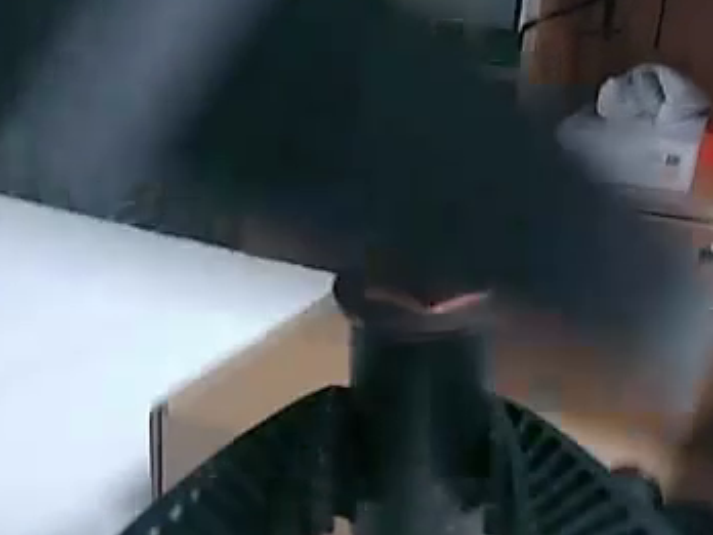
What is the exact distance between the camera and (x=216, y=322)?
429mm

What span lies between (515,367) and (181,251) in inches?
9.08

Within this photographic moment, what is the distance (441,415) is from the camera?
11.6cm

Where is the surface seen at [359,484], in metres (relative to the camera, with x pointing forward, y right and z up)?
(0.124, 0.000, -0.029)

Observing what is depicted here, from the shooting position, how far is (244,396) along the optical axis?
0.932 ft

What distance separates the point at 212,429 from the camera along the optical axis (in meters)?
0.24

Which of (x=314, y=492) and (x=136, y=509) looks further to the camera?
(x=136, y=509)

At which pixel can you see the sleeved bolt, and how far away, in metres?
[414,488], 0.119 metres

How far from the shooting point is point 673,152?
1143 mm

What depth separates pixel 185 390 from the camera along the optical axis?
257 mm

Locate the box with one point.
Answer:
(216, 427)

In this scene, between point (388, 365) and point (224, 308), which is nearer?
point (388, 365)

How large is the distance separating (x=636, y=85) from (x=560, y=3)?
15.5 cm

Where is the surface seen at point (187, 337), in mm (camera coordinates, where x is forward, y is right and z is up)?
(415, -74, -31)

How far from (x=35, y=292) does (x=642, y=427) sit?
28.4 cm

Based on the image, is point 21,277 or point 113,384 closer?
point 113,384

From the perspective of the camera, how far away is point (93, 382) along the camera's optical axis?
36.9 cm

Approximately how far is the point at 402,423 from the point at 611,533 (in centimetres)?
3.1

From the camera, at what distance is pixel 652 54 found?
51.93 inches
